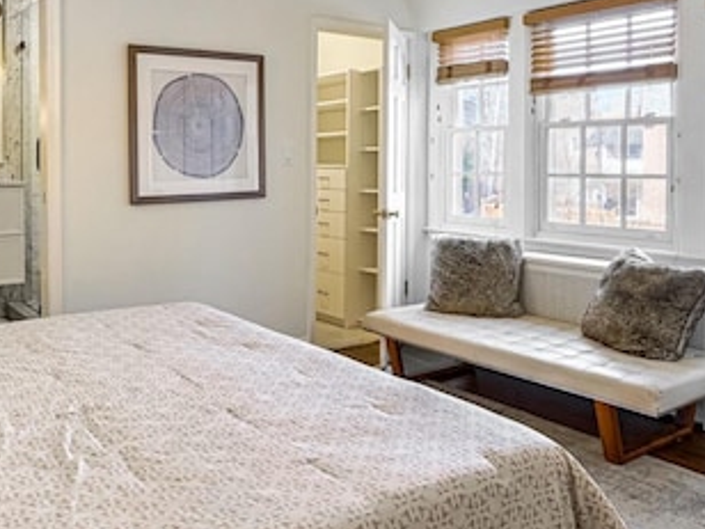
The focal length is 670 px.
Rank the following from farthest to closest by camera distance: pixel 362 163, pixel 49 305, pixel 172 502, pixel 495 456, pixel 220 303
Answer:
pixel 362 163, pixel 220 303, pixel 49 305, pixel 495 456, pixel 172 502

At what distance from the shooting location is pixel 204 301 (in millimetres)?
3877

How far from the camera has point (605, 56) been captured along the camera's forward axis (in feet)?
12.3

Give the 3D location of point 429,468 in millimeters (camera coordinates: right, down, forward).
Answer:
(141, 385, 1368)

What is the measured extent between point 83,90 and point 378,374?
233 centimetres

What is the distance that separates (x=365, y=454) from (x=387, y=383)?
0.45m

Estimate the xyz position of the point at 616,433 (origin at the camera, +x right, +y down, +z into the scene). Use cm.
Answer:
(106, 67, 295)

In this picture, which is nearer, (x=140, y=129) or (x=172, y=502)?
(x=172, y=502)

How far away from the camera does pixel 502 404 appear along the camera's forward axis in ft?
11.9

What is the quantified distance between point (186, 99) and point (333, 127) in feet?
5.98

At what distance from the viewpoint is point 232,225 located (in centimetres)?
394

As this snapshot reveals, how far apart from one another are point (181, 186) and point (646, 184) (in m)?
2.53

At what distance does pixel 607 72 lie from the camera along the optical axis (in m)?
3.75

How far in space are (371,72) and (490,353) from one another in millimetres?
2541

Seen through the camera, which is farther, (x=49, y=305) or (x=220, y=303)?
(x=220, y=303)

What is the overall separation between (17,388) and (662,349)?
2626 mm

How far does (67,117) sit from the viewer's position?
326 cm

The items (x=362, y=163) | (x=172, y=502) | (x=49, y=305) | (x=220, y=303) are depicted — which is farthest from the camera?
(x=362, y=163)

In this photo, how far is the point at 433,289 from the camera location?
4018 millimetres

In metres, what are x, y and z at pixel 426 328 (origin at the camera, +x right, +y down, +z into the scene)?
(0.38, 0.32, 3.65)

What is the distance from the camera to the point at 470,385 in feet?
13.1

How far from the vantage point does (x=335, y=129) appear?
5.25 meters

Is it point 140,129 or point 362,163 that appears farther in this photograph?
point 362,163
